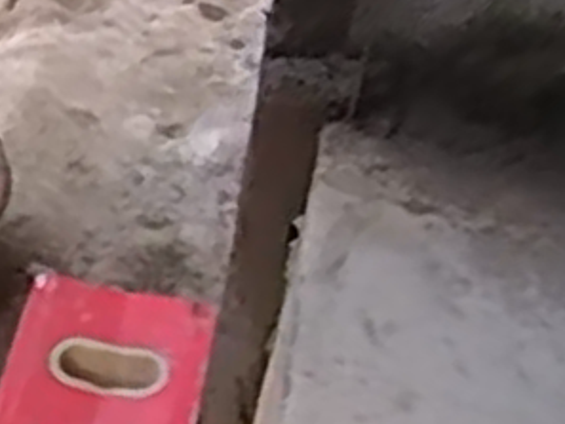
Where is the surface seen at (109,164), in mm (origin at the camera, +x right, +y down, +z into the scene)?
(-206, -56, 1489)

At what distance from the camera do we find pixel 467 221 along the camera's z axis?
212 millimetres

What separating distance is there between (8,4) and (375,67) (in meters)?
1.613

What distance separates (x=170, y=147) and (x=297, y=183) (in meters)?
1.285

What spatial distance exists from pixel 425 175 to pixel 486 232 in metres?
0.016

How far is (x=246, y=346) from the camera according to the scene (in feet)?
0.935

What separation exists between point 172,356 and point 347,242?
179mm

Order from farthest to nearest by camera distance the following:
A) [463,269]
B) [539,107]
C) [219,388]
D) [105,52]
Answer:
[105,52] > [219,388] > [539,107] > [463,269]

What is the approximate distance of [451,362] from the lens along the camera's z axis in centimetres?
19.2

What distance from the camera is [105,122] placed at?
1558mm

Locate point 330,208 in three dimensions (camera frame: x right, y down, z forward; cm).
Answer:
(0.8, -0.1, 21.2)

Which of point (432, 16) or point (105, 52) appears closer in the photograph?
point (432, 16)

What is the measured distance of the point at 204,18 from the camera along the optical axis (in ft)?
5.648

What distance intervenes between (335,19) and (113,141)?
1317 mm

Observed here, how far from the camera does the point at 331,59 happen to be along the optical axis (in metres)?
0.227

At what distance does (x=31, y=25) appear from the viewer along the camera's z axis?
5.617 feet

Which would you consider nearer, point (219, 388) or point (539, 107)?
point (539, 107)

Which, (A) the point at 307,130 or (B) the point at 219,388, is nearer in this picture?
(A) the point at 307,130

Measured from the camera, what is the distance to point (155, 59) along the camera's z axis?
5.409 ft

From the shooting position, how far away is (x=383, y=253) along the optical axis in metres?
0.206

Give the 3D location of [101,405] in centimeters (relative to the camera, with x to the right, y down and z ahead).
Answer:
(-5.2, 5.6, 36.5)

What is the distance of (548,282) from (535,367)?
0.056 feet

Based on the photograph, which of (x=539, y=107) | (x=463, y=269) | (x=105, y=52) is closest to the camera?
(x=463, y=269)
